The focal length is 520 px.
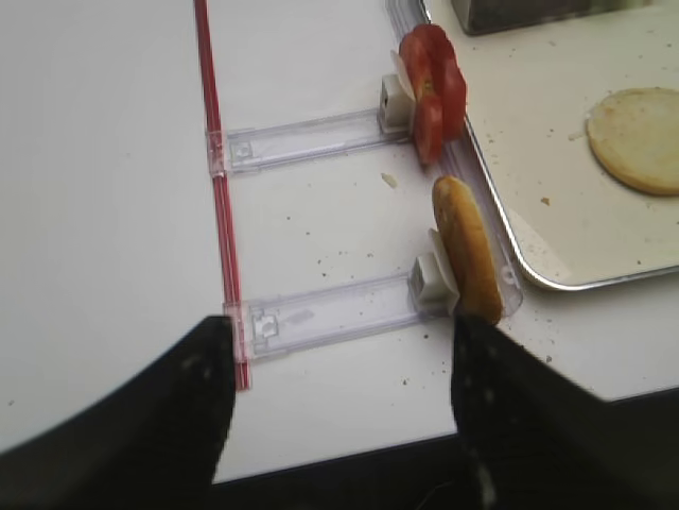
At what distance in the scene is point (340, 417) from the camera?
31.0 cm

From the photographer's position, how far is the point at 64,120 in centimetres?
41.6

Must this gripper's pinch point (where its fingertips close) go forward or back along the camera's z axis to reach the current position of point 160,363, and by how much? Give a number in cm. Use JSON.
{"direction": "back", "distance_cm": 2.8}

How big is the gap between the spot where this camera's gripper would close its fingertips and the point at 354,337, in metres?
0.213

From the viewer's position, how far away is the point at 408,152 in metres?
0.391

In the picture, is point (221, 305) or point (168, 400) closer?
point (168, 400)

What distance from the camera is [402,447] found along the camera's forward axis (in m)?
0.305

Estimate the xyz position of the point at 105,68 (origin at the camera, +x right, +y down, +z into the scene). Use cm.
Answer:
(-19.7, -13.6, 43.9)

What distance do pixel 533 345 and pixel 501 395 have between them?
25.5 centimetres

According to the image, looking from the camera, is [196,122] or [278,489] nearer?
[278,489]

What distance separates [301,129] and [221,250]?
0.377ft

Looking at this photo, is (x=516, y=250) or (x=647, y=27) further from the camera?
(x=647, y=27)

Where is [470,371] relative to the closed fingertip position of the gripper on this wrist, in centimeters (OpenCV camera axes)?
(2.5, 0.1, -1.5)

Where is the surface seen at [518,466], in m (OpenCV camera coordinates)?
(0.028, 0.038, 0.083)

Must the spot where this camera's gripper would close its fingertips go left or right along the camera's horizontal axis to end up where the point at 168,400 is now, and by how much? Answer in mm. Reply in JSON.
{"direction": "left", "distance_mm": 28}

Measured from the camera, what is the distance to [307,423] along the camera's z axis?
30.9 cm

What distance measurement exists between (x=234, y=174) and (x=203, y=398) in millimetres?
304

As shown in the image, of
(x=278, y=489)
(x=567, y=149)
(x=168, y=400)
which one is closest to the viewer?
(x=168, y=400)

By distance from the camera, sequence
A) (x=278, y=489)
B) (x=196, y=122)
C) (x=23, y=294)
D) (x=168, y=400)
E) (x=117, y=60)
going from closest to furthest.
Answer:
(x=168, y=400), (x=278, y=489), (x=23, y=294), (x=196, y=122), (x=117, y=60)

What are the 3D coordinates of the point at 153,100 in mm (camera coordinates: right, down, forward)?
(-151, -105, 422)

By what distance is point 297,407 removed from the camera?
314 millimetres

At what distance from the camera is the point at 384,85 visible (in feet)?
1.206

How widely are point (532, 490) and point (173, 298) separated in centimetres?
30.4

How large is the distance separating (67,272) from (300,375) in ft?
0.581

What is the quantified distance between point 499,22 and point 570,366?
10.90 inches

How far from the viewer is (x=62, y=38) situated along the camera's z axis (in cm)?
45.6

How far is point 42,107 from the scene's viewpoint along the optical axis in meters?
0.423
